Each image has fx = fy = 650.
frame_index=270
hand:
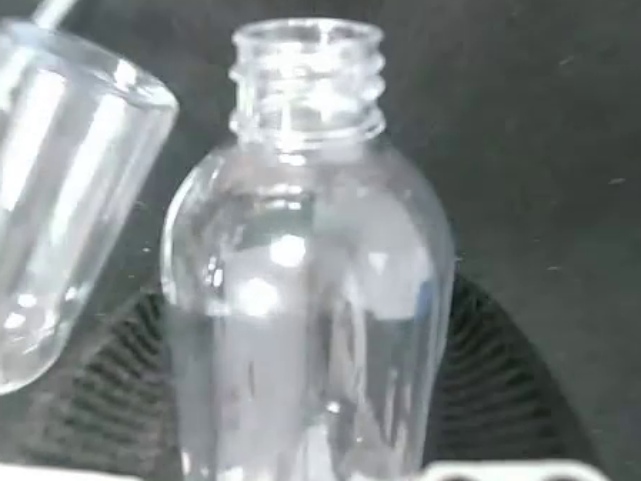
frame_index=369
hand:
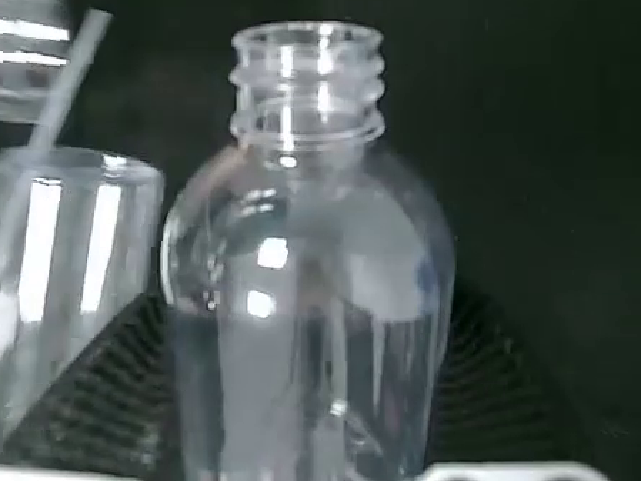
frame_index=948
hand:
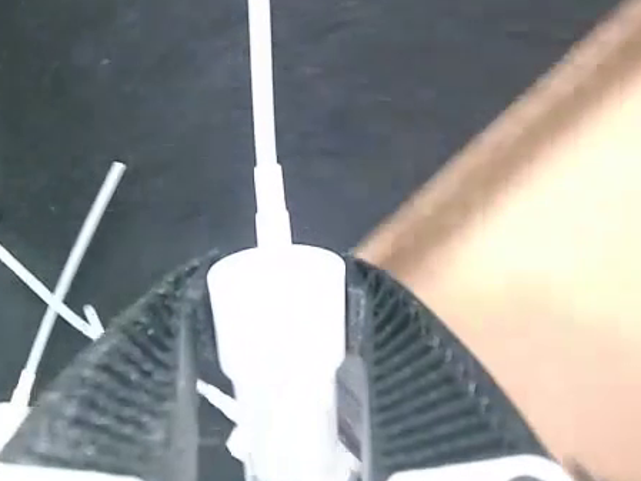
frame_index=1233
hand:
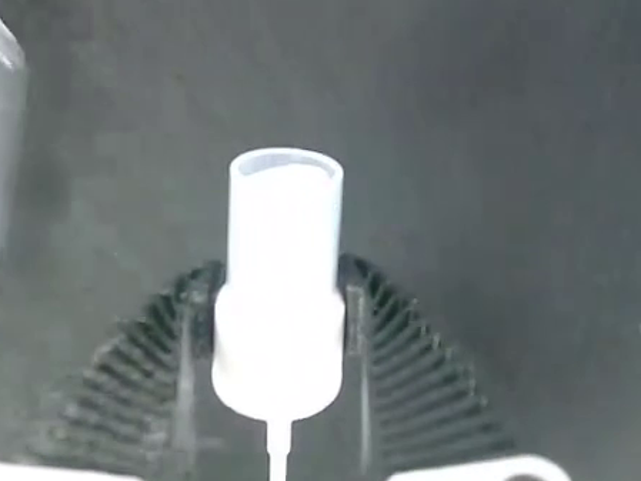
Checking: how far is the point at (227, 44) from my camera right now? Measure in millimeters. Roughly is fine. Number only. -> 193
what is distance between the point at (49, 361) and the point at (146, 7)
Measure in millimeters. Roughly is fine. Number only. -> 119
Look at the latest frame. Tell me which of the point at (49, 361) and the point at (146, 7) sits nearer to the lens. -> point at (146, 7)
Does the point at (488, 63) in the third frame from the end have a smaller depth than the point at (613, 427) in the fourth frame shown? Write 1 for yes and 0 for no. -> 1
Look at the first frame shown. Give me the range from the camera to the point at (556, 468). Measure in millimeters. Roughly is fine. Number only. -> 83
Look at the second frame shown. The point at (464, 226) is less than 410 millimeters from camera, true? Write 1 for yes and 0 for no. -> 1
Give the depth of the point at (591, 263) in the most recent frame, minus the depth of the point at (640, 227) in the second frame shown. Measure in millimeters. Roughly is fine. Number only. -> 33
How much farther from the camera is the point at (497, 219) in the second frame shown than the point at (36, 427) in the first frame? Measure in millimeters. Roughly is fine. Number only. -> 107
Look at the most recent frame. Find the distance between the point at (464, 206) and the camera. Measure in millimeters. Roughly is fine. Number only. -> 217
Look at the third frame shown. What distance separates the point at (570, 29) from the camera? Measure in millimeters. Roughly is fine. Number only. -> 223
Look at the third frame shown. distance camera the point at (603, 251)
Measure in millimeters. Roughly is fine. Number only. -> 231
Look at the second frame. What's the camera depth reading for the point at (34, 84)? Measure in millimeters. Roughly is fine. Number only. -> 176
